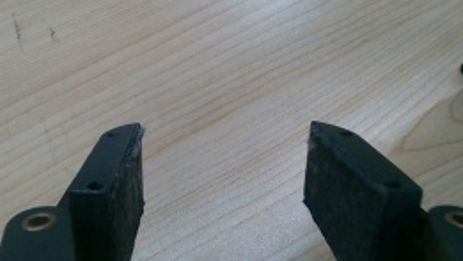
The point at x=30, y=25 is 0.00 meters above the table.
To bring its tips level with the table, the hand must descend 0.05 meters.
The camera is 0.15 meters above the table.
